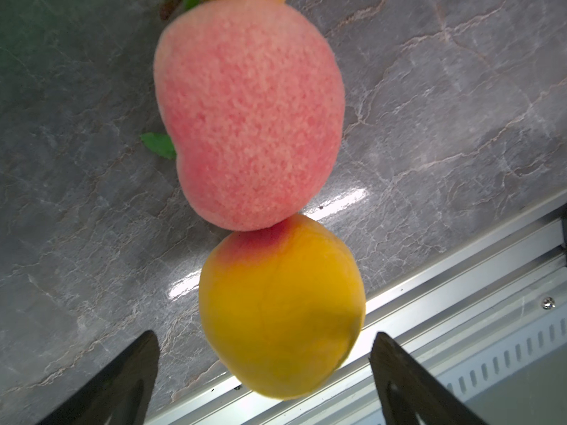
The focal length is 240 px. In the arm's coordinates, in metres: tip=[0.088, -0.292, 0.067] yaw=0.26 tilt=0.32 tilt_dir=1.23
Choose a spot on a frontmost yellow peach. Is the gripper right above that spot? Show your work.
Frontmost yellow peach: pixel (282, 289)
Spot straight below the gripper: (261, 344)
Offset right in the picture ≈ 0.008 m
Offset up in the picture ≈ 0.025 m
Picture right, in the arm's axes = (cos(yaw), sin(yaw)) = (cos(0.26), sin(0.26)) = (0.966, 0.257)
Picture up, in the arm's axes = (-sin(yaw), cos(yaw)) = (-0.257, 0.966)
Move = offset right × picture right + offset up × picture up = 0.008 × (0.966, 0.257) + 0.025 × (-0.257, 0.966) = (0.001, 0.026) m
Goal = tip + move = (0.088, -0.292) + (0.001, 0.026) = (0.089, -0.266) m
Distance to move = √(0.001² + 0.026²) = 0.026 m
Lined up (within 0.02 m)? 0.026 ≥ 0.02, so no
